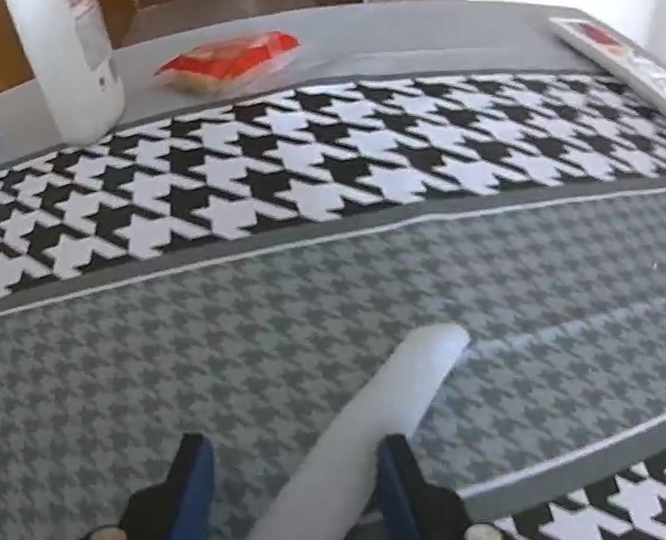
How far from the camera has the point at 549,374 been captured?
139mm

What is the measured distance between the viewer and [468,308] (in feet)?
0.51

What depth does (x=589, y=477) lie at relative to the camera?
0.12 metres

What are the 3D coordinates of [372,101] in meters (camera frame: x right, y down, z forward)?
(0.022, -0.093, 0.253)

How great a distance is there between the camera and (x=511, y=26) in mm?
353

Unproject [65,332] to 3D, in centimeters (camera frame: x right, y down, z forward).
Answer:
(-9.8, 2.1, 15.6)

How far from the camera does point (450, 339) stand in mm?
146

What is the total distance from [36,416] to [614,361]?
0.637 ft

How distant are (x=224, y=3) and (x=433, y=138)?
128.91 inches

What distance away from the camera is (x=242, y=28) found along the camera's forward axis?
35.4cm

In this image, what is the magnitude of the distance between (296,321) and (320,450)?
0.05 meters

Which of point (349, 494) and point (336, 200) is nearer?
point (349, 494)

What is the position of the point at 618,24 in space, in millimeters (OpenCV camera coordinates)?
(909, -797, 1187)

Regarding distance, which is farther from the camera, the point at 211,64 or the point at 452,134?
the point at 211,64

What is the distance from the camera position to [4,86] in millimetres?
1045

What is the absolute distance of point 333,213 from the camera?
19.1 centimetres

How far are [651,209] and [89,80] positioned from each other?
292mm

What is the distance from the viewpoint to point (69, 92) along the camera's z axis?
221mm

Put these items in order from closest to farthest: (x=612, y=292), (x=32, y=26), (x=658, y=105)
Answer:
(x=612, y=292)
(x=32, y=26)
(x=658, y=105)

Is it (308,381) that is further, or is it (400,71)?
(400,71)

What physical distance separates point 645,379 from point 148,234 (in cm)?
19.6

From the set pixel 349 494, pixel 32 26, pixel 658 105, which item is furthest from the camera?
pixel 658 105

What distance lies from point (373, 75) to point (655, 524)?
26.7 cm
